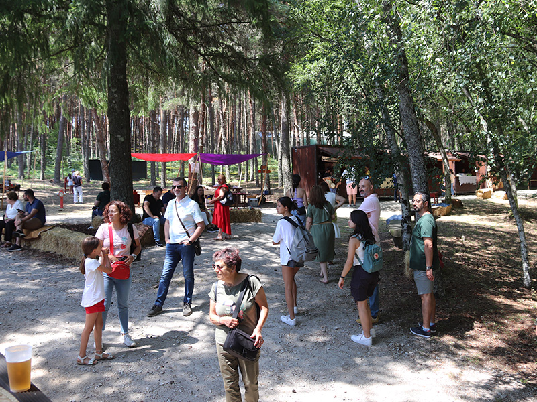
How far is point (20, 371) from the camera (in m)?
2.39
